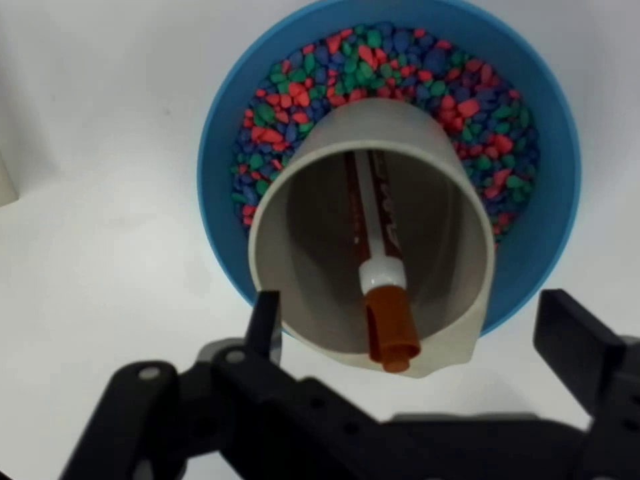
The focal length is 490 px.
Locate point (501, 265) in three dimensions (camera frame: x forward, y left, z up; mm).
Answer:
(250, -92, -13)

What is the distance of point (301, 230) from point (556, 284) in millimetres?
172

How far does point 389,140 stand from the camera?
5.91 inches

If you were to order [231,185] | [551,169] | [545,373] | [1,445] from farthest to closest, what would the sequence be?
[1,445], [545,373], [231,185], [551,169]

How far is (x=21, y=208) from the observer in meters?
0.33

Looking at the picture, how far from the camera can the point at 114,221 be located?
32.7 centimetres

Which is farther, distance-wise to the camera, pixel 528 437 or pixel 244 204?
pixel 244 204

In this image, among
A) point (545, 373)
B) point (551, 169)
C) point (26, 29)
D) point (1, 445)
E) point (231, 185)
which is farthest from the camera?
point (1, 445)

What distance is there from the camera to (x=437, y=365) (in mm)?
183

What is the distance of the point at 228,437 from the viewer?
0.12m

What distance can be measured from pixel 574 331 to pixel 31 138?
324 millimetres

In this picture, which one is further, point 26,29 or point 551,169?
point 26,29

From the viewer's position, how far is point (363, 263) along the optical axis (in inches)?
7.11

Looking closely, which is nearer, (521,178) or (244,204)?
(521,178)

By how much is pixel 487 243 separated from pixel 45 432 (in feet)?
1.36

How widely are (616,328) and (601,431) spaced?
260 millimetres

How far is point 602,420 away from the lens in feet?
0.28

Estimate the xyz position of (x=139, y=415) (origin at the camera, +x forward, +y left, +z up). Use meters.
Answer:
(0.094, 0.035, -0.034)

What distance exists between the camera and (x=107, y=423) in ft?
0.30

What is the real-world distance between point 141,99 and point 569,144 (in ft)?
0.77

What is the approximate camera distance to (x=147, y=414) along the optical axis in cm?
9.5

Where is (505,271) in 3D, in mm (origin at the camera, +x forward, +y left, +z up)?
(246, -93, -16)

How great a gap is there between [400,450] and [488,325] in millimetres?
182
